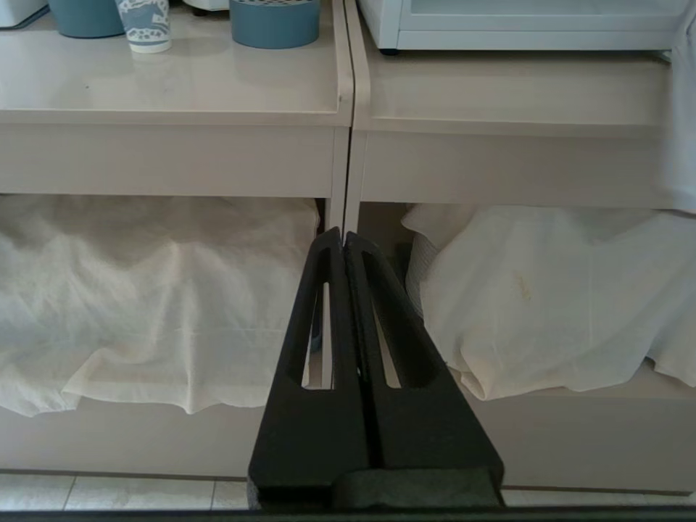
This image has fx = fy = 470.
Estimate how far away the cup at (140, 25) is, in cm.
54.0
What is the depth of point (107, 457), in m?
0.995
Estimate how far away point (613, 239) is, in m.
0.681
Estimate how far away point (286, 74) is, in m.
0.526
